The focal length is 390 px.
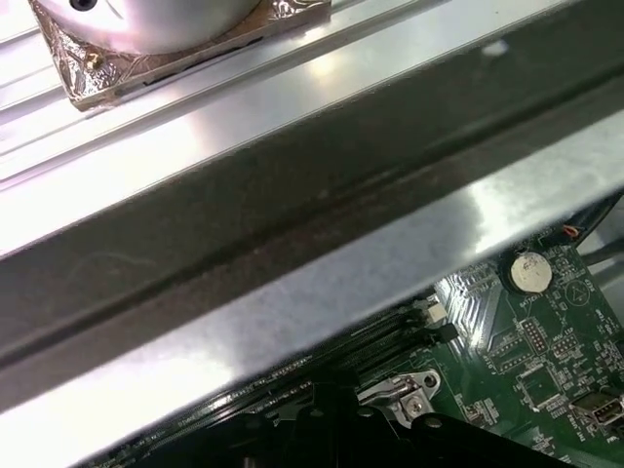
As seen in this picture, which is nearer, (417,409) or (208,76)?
(417,409)

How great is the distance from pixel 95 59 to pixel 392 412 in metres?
0.24

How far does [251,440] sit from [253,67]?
20.4cm

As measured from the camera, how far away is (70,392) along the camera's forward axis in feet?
0.11

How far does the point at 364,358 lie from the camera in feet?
0.59

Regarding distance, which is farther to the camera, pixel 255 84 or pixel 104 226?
pixel 255 84

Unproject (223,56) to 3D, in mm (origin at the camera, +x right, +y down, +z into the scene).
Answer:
(-53, -109, 229)

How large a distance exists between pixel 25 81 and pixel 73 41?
38 millimetres

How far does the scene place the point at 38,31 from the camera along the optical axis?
0.746 feet

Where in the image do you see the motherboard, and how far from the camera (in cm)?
(526, 370), 18.1 cm

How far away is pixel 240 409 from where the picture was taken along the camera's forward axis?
0.17 meters

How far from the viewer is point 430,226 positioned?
36 millimetres

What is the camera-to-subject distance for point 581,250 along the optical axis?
0.677ft

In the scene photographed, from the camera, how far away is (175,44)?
21.5cm

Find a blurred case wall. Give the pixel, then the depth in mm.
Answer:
(293,224), 35 mm

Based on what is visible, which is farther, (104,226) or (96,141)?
(96,141)

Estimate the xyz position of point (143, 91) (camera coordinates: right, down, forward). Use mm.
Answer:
(-98, -86, 224)

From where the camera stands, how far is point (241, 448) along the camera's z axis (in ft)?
0.29

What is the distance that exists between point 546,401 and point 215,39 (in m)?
0.26
